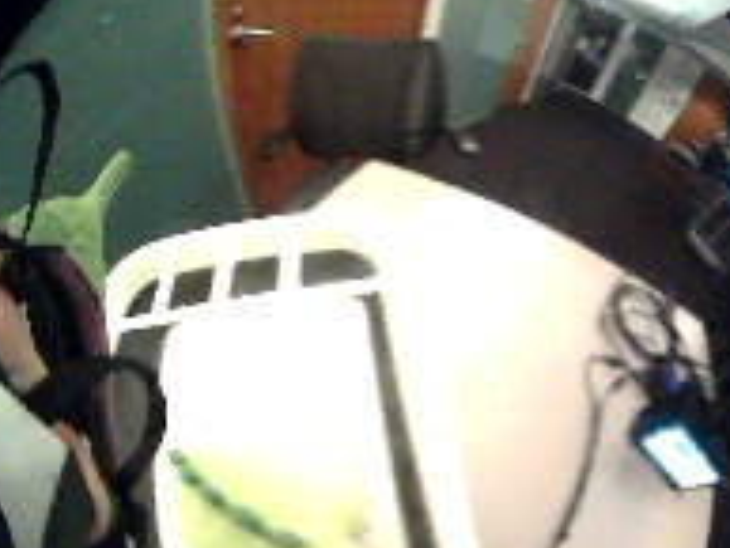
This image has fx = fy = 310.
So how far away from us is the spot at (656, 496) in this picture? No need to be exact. 0.18 metres or so.
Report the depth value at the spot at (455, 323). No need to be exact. Around 0.39 metres.
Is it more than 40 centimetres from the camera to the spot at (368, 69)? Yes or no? yes
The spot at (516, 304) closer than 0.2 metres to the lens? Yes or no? no
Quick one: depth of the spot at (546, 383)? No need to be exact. That's 0.31 metres.
